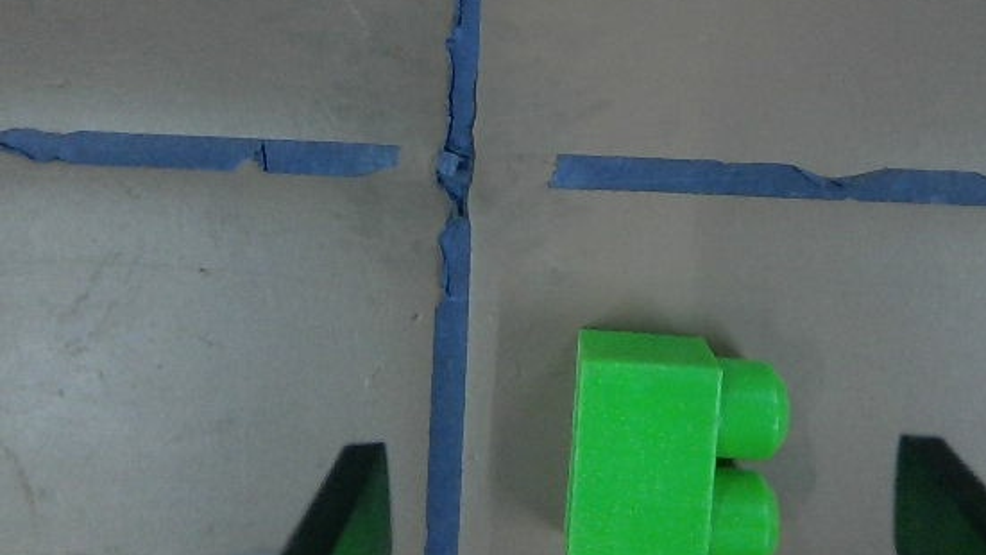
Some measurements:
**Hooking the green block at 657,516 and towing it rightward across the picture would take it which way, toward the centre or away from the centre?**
away from the centre

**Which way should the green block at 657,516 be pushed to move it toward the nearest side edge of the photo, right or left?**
right

